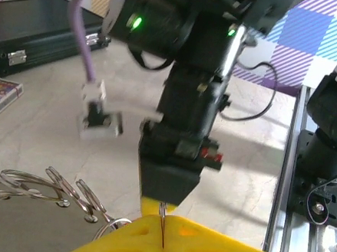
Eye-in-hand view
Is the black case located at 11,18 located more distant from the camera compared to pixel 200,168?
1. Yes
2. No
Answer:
1.
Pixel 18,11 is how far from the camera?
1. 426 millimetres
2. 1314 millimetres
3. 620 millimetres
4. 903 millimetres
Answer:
3.
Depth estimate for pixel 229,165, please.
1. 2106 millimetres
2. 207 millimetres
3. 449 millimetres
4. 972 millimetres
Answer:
3.
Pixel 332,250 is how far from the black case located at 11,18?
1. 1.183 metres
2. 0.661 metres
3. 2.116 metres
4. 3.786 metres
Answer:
2.
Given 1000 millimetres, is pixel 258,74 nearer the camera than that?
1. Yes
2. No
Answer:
1.
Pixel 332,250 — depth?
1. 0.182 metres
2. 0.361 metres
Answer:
2.
